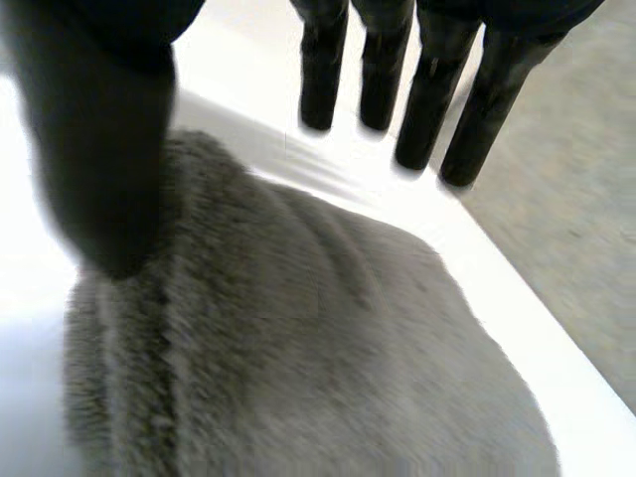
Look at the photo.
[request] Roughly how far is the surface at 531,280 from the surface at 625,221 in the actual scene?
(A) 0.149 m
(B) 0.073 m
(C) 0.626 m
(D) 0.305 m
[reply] (A) 0.149 m
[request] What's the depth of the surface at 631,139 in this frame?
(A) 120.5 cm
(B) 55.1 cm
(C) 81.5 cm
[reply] (B) 55.1 cm
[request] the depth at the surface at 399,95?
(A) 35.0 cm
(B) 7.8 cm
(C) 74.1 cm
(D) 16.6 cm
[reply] (C) 74.1 cm
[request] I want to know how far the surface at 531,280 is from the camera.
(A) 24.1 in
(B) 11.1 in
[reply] (A) 24.1 in
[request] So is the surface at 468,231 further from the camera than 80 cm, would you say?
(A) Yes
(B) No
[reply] (B) No
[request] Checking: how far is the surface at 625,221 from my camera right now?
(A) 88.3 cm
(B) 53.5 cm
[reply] (B) 53.5 cm
